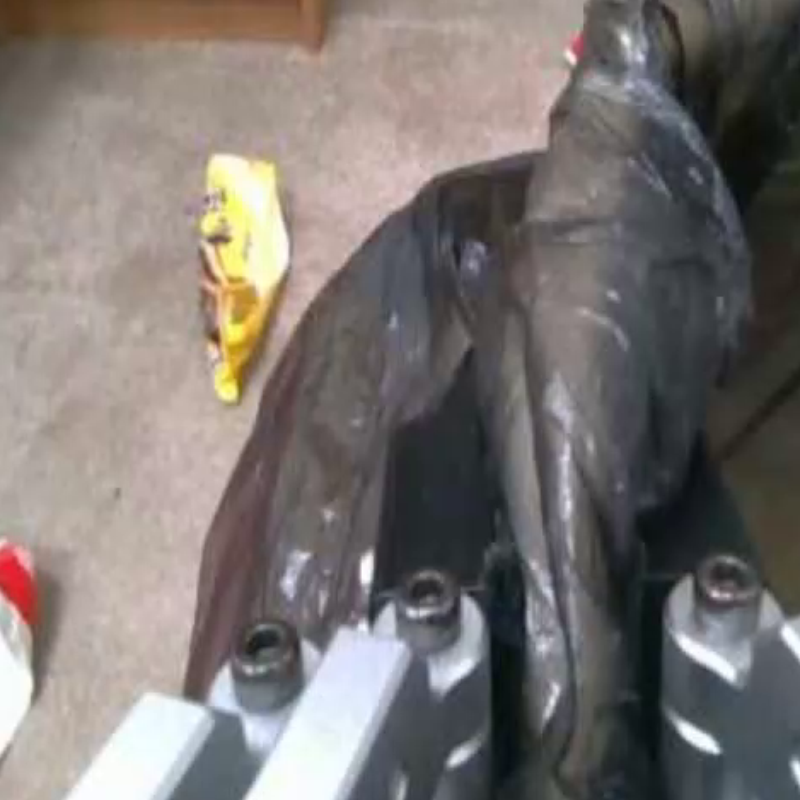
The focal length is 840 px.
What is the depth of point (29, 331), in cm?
75.5
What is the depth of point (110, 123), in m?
0.927
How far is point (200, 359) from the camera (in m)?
0.747
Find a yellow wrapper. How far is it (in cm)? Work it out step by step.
Pixel: (241, 231)
Opposite edges: (202, 278), (284, 278)
Apparent size = 284 - 202 = 82 px
Physical size: about 7.7 cm
Depth = focal length * physical size / apparent size = 840 * 7.7 / 82 = 78.9 cm
